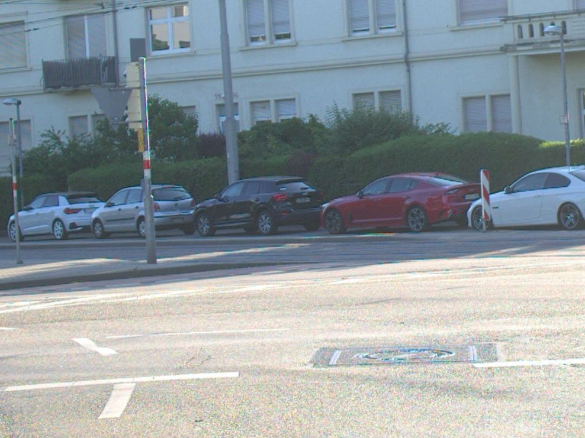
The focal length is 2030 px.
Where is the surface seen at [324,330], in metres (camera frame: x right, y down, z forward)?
(0.26, 0.90, 16.53)

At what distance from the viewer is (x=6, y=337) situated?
1715cm

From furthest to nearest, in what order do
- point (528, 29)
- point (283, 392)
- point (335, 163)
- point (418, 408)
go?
point (528, 29) → point (335, 163) → point (283, 392) → point (418, 408)

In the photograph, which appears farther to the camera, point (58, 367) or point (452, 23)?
point (452, 23)

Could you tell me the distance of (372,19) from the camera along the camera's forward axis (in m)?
72.9

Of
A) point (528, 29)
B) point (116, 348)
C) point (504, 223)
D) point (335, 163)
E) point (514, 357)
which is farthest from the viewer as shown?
point (528, 29)

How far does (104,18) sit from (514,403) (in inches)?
2704

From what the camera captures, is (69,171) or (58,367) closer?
(58,367)

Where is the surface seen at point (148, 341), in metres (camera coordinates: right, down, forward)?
(-1.14, 0.97, 16.13)

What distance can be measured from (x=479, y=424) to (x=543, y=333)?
4634mm

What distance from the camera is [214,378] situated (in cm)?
1316

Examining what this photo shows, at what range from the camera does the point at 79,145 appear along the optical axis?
69458 mm

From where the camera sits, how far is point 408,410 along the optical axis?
11.5 m

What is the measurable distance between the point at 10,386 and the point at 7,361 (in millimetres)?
1487

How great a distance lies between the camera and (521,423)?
10847mm

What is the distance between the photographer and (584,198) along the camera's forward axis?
1753 inches

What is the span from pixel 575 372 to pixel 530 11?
57.2 m

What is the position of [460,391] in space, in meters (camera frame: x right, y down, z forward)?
(1.01, 1.03, 12.20)

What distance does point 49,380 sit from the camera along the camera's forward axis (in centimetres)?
1365

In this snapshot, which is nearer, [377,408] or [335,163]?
[377,408]

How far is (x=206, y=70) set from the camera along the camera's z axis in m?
76.6

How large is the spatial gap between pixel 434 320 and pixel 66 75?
207ft

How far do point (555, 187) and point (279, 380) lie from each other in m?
32.9
